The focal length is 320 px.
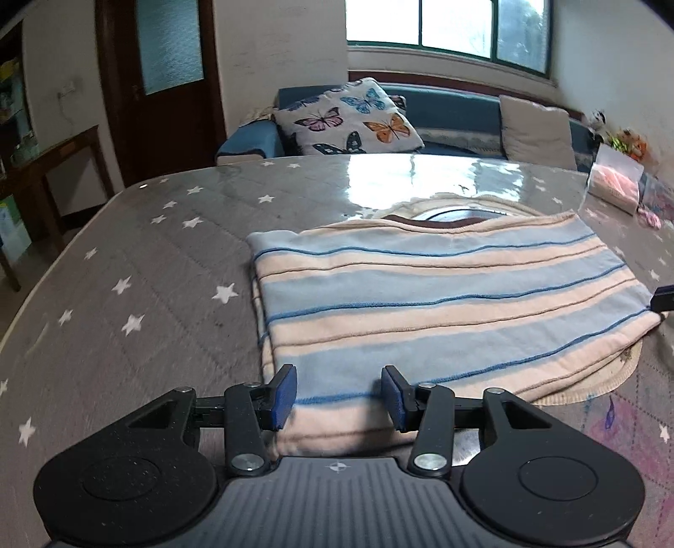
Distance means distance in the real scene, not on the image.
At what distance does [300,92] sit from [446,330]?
70.26 inches

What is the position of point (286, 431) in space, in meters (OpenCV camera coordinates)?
(-0.026, 0.063, 0.137)

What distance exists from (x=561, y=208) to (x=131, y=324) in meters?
0.567

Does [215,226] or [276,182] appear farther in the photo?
[276,182]

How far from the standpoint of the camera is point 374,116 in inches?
52.59

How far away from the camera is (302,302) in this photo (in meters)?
0.205

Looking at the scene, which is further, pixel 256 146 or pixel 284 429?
pixel 256 146

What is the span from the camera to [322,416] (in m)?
0.144

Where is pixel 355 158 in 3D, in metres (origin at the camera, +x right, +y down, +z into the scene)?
(0.026, -0.236, 0.496)

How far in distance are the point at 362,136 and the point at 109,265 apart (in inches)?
51.50

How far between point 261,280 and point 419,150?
1.617 metres

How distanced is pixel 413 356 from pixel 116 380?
0.675 feet

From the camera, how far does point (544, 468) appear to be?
50 mm

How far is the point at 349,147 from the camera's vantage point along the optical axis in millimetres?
1308

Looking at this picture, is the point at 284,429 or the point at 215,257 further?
the point at 215,257

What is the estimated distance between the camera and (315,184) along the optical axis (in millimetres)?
409

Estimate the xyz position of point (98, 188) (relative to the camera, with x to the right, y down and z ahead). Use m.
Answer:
(-1.811, -0.811, 1.710)

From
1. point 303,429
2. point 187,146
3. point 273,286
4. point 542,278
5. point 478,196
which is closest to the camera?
point 303,429

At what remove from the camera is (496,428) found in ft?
0.232

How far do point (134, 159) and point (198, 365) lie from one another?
233.3cm

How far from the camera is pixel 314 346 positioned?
7.23 inches

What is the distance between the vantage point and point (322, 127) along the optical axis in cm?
129.6

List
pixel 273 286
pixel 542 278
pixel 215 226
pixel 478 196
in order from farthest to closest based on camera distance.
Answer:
1. pixel 478 196
2. pixel 215 226
3. pixel 542 278
4. pixel 273 286
